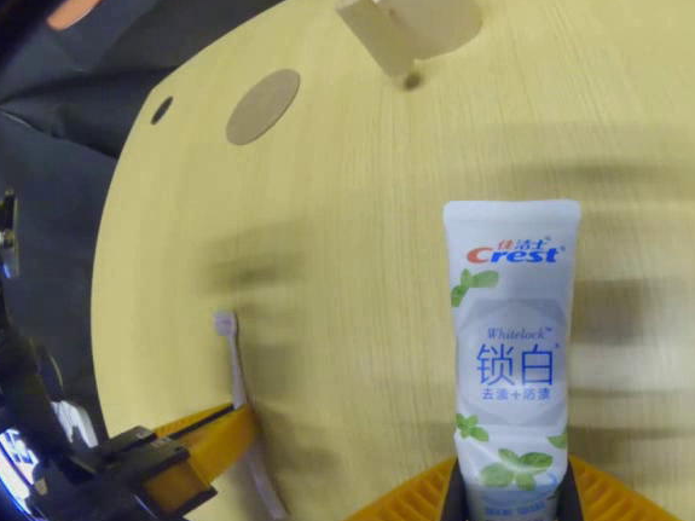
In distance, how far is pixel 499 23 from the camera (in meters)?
0.24

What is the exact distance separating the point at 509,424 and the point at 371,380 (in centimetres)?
13.1

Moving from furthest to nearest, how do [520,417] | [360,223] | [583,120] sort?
[360,223], [583,120], [520,417]

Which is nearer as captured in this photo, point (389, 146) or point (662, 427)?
point (662, 427)

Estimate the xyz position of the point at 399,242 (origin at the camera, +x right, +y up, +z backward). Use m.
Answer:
(0.031, 0.012, -0.234)

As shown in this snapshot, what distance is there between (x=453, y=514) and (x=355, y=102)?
0.30 m

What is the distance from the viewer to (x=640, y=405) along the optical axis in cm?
13.5

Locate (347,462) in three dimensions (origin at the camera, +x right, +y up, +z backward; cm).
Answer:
(-1.1, -14.4, -22.4)

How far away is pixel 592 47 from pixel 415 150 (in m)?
0.15

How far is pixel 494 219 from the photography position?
4.31 inches

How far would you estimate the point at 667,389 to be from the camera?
12.8 centimetres

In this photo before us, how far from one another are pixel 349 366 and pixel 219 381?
146 mm

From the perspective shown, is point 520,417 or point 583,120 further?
point 583,120

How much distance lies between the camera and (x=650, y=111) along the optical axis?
165 millimetres

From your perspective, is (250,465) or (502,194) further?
(250,465)

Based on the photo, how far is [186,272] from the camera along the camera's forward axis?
36.9cm

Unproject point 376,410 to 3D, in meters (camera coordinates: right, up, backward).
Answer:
(0.012, -0.100, -0.218)

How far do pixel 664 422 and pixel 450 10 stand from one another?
332mm

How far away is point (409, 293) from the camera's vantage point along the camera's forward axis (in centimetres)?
22.2

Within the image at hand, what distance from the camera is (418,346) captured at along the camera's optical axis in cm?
21.1

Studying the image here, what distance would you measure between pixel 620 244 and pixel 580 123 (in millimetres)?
90

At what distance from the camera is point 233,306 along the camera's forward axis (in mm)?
308

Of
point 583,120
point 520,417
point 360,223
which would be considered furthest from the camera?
point 360,223
